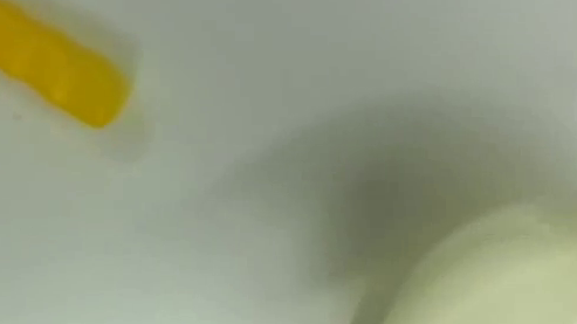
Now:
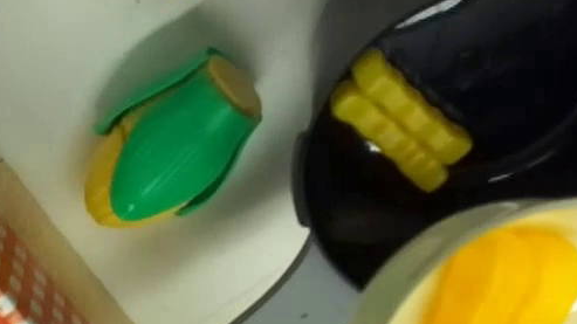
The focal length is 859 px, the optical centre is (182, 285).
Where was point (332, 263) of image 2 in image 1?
out of view
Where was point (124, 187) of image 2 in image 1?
out of view
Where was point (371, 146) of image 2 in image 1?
out of view
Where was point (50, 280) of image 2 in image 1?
out of view
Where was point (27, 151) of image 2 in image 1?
out of view
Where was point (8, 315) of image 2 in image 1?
out of view
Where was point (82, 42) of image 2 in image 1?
out of view
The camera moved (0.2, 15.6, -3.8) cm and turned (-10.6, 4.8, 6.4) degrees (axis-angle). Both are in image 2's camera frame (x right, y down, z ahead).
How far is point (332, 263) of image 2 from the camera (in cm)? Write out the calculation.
In image 1: out of view, so can't triangulate
Depth ~ 26.8 cm
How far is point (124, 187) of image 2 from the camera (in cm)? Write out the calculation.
In image 1: out of view, so can't triangulate
Depth ~ 30.1 cm
